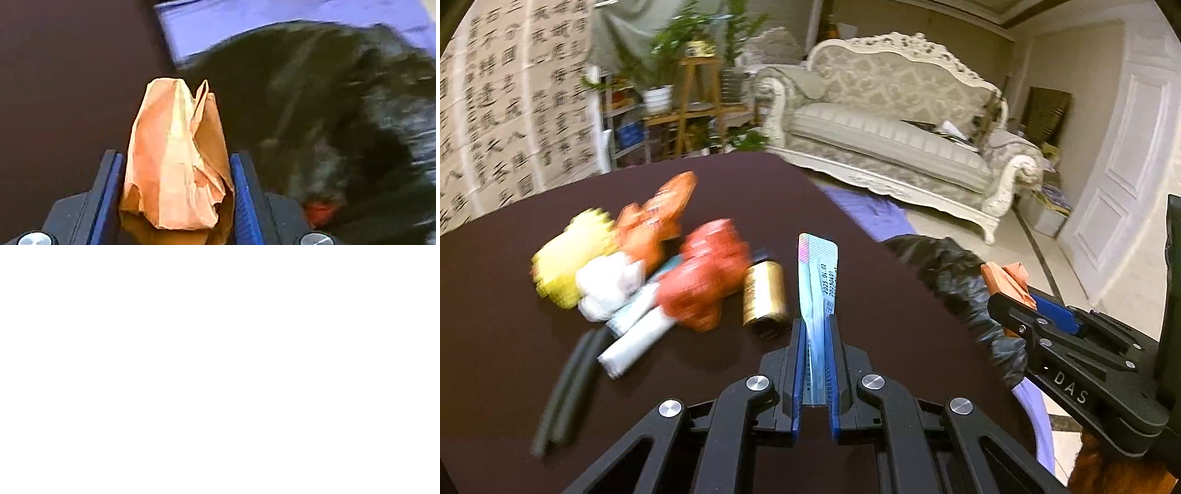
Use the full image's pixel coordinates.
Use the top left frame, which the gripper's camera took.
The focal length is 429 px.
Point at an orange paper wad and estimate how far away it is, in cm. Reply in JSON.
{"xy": [177, 165], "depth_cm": 10.8}
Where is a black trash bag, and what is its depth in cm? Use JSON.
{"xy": [372, 123], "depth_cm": 35.4}
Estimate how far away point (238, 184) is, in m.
0.10
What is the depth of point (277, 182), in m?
0.40
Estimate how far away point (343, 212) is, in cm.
35.7
